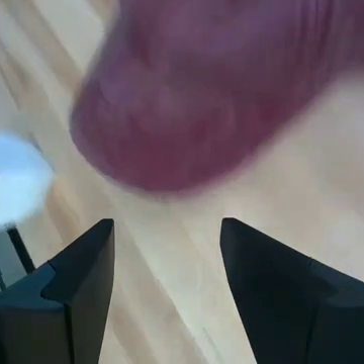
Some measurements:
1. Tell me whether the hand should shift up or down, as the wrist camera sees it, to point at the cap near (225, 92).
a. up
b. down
a
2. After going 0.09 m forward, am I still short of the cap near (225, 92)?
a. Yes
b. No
a
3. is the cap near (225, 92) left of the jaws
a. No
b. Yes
a
